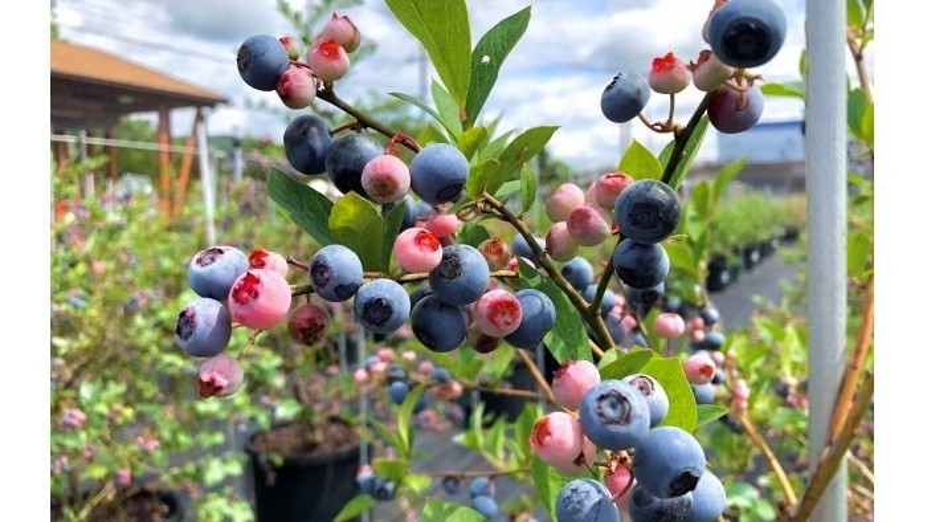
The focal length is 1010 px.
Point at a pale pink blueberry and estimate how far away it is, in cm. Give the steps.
Position in the image: (556, 439)
Opposite edges: (547, 414), (568, 465)
Apparent size = sqrt((568 - 547)**2 + (465 - 414)**2) = 55 px
Actual size ~ 1.2 cm
Depth = focal length * actual size / apparent size = 1010 * 1.2 / 55 = 22.0 cm
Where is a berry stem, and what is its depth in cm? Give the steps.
Position in the image: (555, 274)
Opposite edges: (487, 192), (612, 347)
Apparent size = sqrt((612 - 487)**2 + (347 - 192)**2) = 199 px
Actual size ~ 5.0 cm
Depth = focal length * actual size / apparent size = 1010 * 5.0 / 199 = 25.4 cm
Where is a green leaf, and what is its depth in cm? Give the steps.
Position in the image: (491, 60)
Opposite edges: (466, 125), (529, 5)
Apparent size = sqrt((529 - 466)**2 + (125 - 5)**2) = 136 px
Actual size ~ 3.5 cm
Depth = focal length * actual size / apparent size = 1010 * 3.5 / 136 = 26.0 cm
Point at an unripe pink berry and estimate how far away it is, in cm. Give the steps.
Position in the image: (260, 298)
Opposite edges: (231, 313), (289, 284)
Apparent size = sqrt((289 - 231)**2 + (313 - 284)**2) = 65 px
Actual size ~ 1.4 cm
Depth = focal length * actual size / apparent size = 1010 * 1.4 / 65 = 21.8 cm
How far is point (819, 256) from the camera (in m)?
0.292
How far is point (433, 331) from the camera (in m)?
0.231
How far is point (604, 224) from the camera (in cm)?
24.6
